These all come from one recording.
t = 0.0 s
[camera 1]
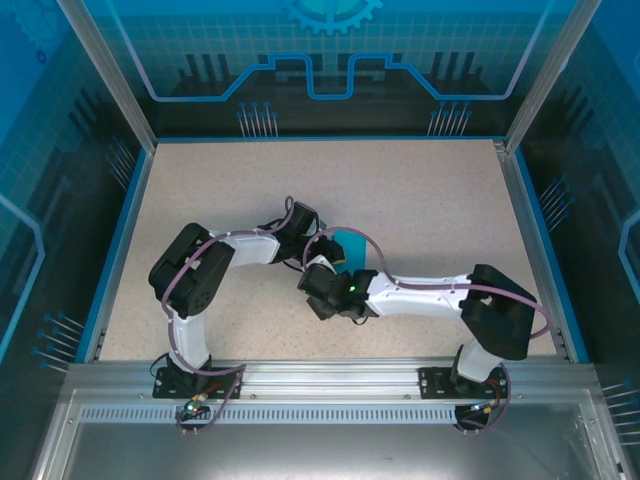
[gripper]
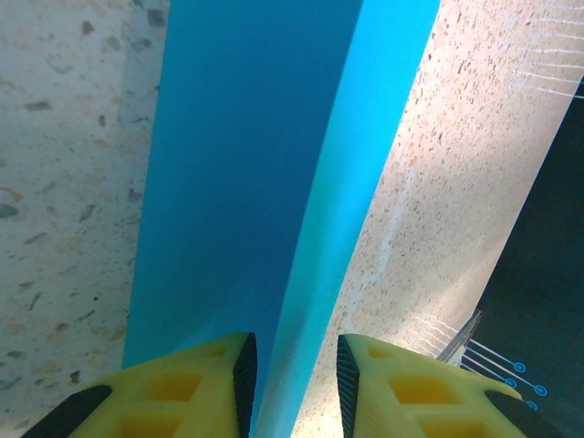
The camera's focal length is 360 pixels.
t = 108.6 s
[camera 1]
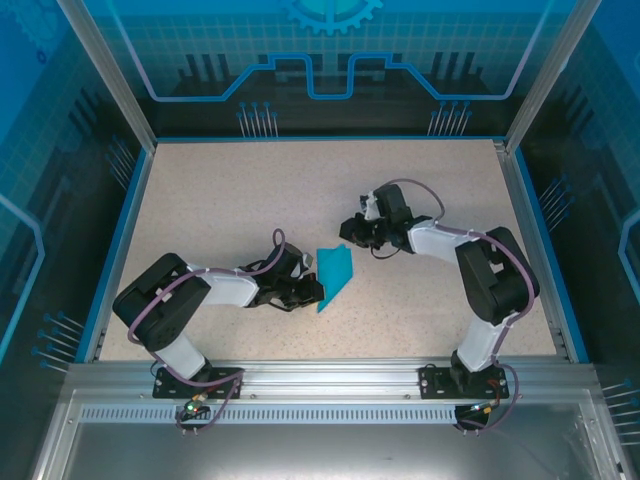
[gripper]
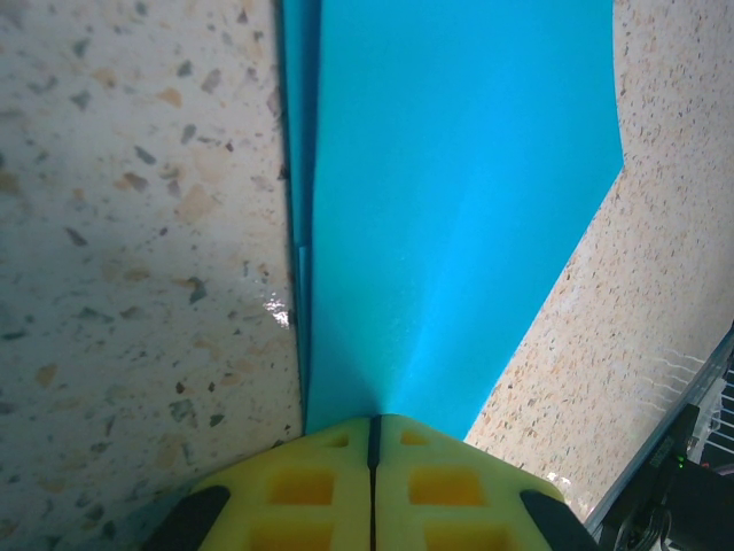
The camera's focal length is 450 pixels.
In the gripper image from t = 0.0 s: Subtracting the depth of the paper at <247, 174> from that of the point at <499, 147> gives 18.7 centimetres.
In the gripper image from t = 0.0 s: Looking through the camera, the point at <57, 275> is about 6.6 centimetres away.
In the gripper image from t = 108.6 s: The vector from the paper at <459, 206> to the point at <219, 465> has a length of 6.7 centimetres.
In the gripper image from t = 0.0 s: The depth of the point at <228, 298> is 9.5 centimetres.
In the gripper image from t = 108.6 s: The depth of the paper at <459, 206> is 9.5 centimetres.
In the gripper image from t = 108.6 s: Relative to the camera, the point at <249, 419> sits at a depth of 7.2 centimetres.
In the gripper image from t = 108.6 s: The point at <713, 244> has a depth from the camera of 30.6 centimetres.
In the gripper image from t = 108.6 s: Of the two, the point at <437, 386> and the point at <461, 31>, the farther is the point at <437, 386>.
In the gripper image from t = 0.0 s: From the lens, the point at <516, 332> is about 58.1 centimetres away.
